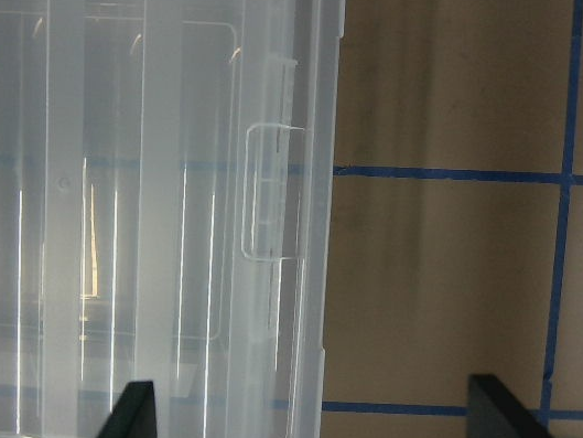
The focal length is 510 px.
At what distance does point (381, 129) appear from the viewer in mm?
499

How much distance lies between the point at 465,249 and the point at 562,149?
0.440 feet

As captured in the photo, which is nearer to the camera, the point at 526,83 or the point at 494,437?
the point at 494,437

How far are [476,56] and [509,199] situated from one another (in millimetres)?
141

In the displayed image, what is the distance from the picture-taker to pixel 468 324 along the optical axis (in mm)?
525

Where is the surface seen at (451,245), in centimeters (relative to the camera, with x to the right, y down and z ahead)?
(15.8, 2.6, 51.5)

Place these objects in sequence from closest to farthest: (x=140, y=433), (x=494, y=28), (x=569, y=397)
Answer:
1. (x=140, y=433)
2. (x=494, y=28)
3. (x=569, y=397)

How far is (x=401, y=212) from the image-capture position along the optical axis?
50.9cm

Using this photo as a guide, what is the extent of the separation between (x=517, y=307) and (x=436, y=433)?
15.2 cm

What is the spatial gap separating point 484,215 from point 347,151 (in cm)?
14.9

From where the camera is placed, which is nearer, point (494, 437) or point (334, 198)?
point (494, 437)

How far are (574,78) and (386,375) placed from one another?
0.343 metres

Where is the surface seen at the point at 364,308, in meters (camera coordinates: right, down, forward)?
(0.073, 0.089, 0.520)

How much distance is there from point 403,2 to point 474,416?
1.414 ft

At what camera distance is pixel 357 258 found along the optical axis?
20.21 inches

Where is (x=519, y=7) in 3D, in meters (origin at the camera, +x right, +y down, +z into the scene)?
(0.216, -0.201, 0.489)

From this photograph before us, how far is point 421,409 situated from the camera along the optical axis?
53.4cm

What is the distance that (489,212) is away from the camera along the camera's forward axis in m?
0.512

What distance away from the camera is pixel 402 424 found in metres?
0.535

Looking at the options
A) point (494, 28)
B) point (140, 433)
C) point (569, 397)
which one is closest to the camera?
point (140, 433)

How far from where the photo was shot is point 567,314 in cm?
52.7

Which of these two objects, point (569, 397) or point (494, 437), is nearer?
point (494, 437)

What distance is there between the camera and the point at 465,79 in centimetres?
49.6
